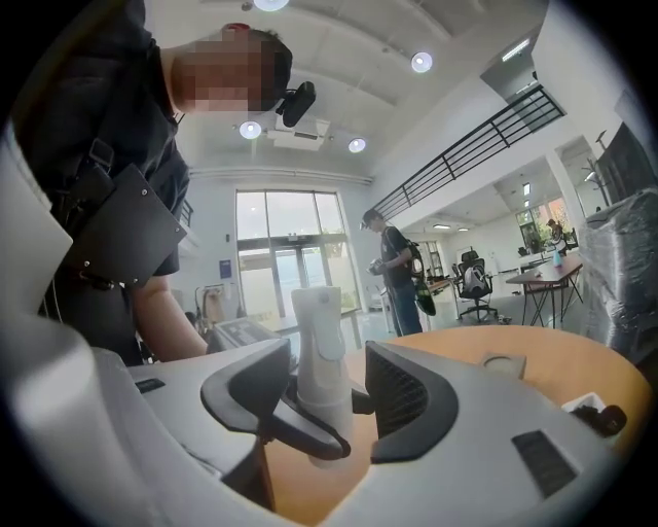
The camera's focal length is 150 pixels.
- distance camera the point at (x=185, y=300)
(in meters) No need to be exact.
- Roughly 3.8 m.
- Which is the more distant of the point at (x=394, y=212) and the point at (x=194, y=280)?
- The point at (x=394, y=212) is further away.
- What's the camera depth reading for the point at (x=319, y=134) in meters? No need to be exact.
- It's roughly 4.5 m from the lens.
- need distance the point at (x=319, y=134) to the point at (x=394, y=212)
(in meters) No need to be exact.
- approx 4.3 m
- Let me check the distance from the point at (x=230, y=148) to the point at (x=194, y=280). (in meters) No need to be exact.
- They're about 5.1 m apart.
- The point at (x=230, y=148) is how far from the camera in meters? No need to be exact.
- Estimated at 4.7 m.
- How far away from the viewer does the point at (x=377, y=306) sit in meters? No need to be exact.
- It's about 6.0 m away.
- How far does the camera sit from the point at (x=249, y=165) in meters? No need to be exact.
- I'd estimate 5.1 m.
